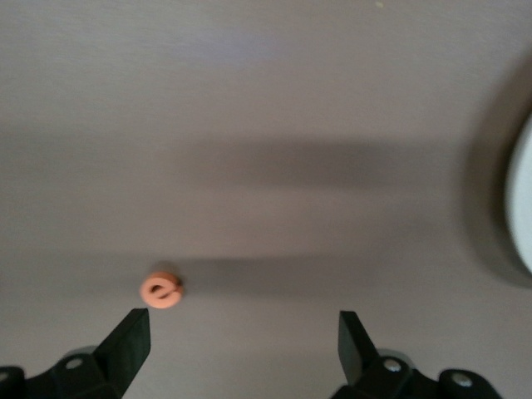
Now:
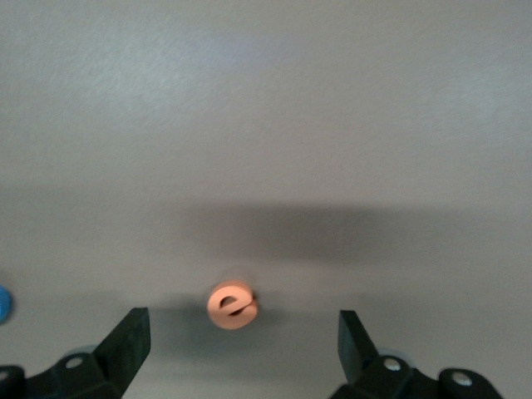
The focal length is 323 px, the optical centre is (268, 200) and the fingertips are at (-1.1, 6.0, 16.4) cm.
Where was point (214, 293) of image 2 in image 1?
[145, 281]
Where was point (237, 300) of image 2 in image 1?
[164, 287]
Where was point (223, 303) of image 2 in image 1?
[154, 289]
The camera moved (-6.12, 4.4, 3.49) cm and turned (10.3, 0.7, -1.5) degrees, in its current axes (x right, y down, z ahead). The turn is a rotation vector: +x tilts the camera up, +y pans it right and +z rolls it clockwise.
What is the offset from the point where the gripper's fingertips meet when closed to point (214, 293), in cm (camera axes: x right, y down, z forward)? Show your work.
In image 1: (145, 281)
Lens distortion: small
With the camera's turn undone = (145, 281) rotated by (-10.3, -0.7, 1.5) degrees = (129, 343)
Shift in x = 129 - 214 = -85 px
Pixels from centre = 129 - 268 = -139 px
Depth = (focal length * move right - pixels from centre * move ahead) / shift = (323 * (-6.12) - (-139) * 3.49) / (-85) = (-1976.76 - (-485.11)) / (-85) = -1491.65 / (-85) = 17.5 cm
Right of the camera = (x - centre x) * depth / focal length = (214 - 268) * 17.5 / 323 = -2.9 cm
Down from the camera = (y - centre y) * depth / focal length = (293 - 200) * 17.5 / 323 = 5.0 cm
Offset = (right, down, depth) - fingertips = (-2.9, 5.0, 17.5) - (-1.1, 6.0, 16.4) = (-1.8, -1.0, 1.1) cm
Between the fingers? maybe
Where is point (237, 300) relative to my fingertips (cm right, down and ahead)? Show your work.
In image 1: (164, 287)
Lens distortion: small
With the camera's turn undone = (164, 287) rotated by (-10.3, -0.7, 1.5) degrees = (149, 351)
Shift in x = 149 - 237 = -88 px
Pixels from centre = 149 - 268 = -119 px
Depth = (focal length * move right - pixels from centre * move ahead) / shift = (323 * (-6.12) - (-119) * 3.49) / (-88) = (-1976.76 - (-415.31)) / (-88) = -1561.45 / (-88) = 17.7 cm
Right of the camera = (x - centre x) * depth / focal length = (237 - 268) * 17.7 / 323 = -1.7 cm
Down from the camera = (y - centre y) * depth / focal length = (300 - 200) * 17.7 / 323 = 5.5 cm
Offset = (right, down, depth) - fingertips = (-1.7, 5.5, 17.7) - (-1.1, 6.0, 16.4) = (-0.6, -0.5, 1.3) cm
Between the fingers? maybe
